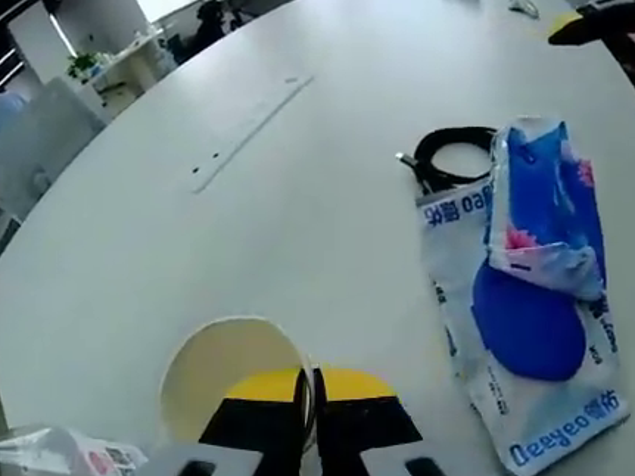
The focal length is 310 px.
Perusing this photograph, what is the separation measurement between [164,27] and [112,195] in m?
2.666

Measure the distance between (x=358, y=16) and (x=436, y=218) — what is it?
70.3 centimetres

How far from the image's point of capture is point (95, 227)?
1.258ft

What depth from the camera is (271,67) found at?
54.4cm

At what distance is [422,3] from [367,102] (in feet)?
1.983

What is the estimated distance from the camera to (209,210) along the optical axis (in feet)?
1.062

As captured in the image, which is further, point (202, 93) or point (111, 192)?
point (202, 93)

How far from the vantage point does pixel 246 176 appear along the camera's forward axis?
0.342 m

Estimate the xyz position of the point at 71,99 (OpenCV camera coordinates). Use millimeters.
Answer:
(-832, -476, 737)

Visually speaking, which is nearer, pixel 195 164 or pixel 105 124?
pixel 195 164

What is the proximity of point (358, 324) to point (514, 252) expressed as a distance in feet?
0.378

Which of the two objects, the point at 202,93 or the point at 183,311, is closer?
the point at 183,311

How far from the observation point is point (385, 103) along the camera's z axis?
0.363m

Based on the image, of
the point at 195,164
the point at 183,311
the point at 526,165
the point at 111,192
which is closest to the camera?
the point at 526,165

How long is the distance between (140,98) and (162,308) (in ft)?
2.516

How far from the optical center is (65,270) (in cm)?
34.5

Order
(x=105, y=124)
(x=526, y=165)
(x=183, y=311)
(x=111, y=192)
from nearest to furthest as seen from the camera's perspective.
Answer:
(x=526, y=165), (x=183, y=311), (x=111, y=192), (x=105, y=124)

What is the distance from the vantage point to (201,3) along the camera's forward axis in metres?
1.930

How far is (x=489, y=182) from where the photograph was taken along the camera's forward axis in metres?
0.217

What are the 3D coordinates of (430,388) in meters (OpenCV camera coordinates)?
(0.072, 0.093, 0.170)

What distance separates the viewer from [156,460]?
5.0 cm

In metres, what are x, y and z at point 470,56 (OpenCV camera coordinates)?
(0.255, -0.293, 0.402)

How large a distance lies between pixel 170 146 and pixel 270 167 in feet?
0.756
